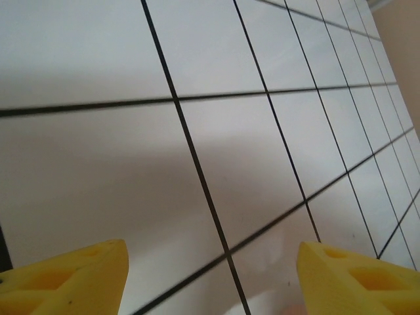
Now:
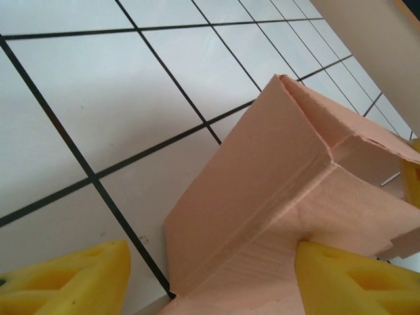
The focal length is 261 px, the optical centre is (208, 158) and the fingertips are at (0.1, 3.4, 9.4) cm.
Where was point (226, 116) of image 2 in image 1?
[319, 194]
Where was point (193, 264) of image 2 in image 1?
out of view
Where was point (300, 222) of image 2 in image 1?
out of view
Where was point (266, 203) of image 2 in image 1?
out of view
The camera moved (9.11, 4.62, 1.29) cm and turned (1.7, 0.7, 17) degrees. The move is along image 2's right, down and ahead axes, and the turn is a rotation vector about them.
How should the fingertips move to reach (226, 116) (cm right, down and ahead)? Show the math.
Match in image 1: (319, 194)
Lens distortion: small
Corrected for the turn = (319, 194) rotated by (-1.7, -0.7, -17) degrees = (322, 168)
Parallax in x = 322 - 226 = 96 px
Pixels from centre = 322 - 208 = 114 px
Depth = (focal length × move right - pixels from centre × move ahead) / parallax = (261 × 9.11 - 114 × 1.29) / 96 = (2377.71 - 147.06) / 96 = 2230.65 / 96 = 23.2 cm
Right of the camera = (x - centre x) × depth / focal length = (226 - 208) × 23.2 / 261 = 1.6 cm
Down from the camera = (y - centre y) × depth / focal length = (116 - 158) × 23.2 / 261 = -3.7 cm
Offset = (right, down, depth) - fingertips = (1.6, -3.7, 23.2) - (0.1, 3.4, 9.4) = (1.5, -7.1, 13.8) cm
Between the fingers? no
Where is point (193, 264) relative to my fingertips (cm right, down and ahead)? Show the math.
Match in image 1: out of view, so can't triangulate
Depth ≈ 10.7 cm
Right of the camera = (x - centre x) × depth / focal length = (193 - 208) × 10.7 / 261 = -0.6 cm
Down from the camera = (y - centre y) × depth / focal length = (264 - 158) × 10.7 / 261 = 4.3 cm
Offset = (right, down, depth) - fingertips = (-0.6, 4.3, 10.7) - (0.1, 3.4, 9.4) = (-0.7, 0.9, 1.3) cm
Between the fingers? maybe
